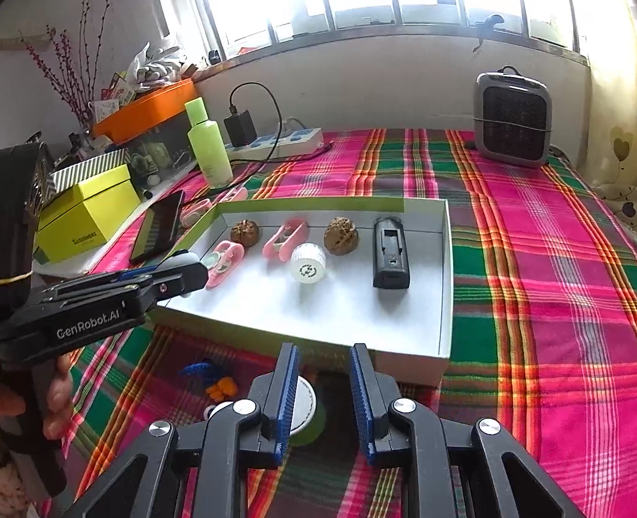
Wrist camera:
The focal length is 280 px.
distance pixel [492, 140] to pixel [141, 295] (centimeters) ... 42
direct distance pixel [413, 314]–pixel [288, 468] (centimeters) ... 13
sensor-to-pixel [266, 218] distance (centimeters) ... 29
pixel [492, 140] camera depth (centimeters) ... 31
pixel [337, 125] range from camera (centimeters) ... 59
